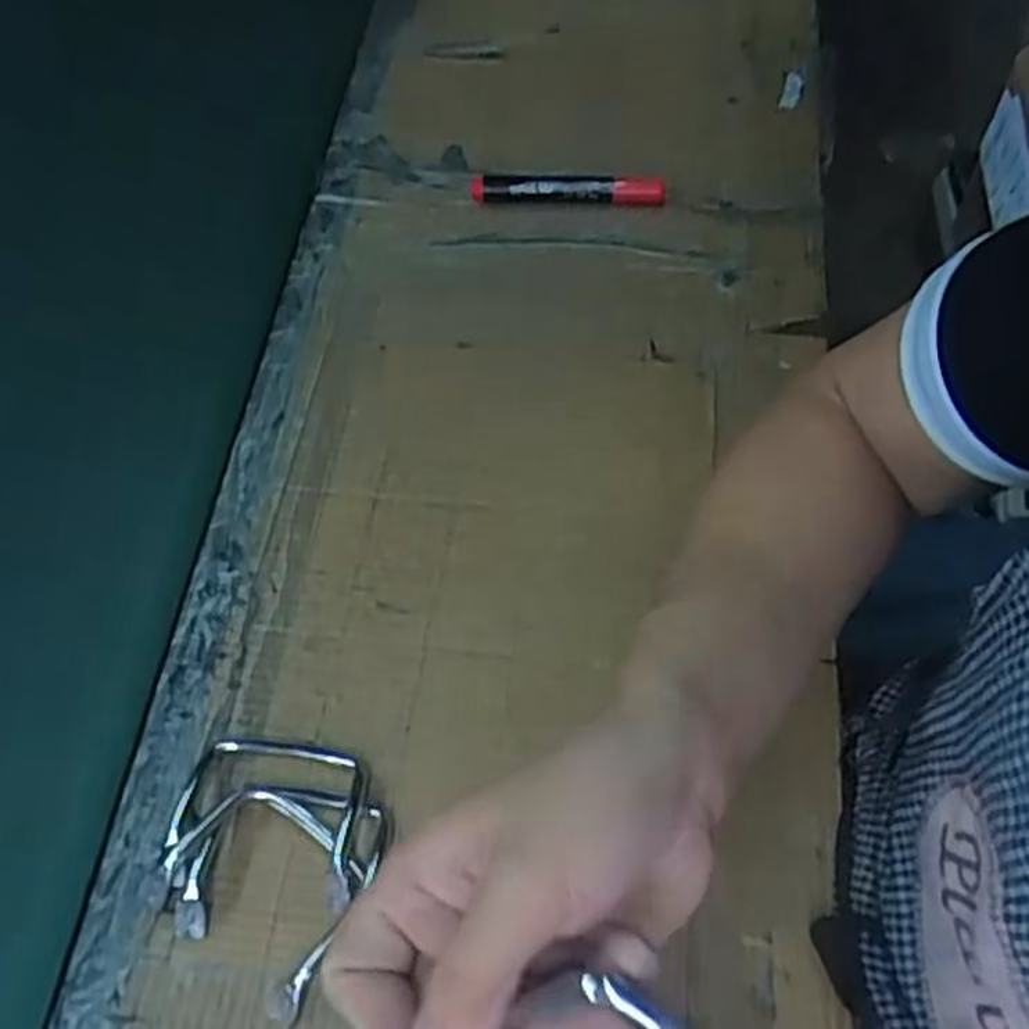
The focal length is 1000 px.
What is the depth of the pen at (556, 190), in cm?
68.4
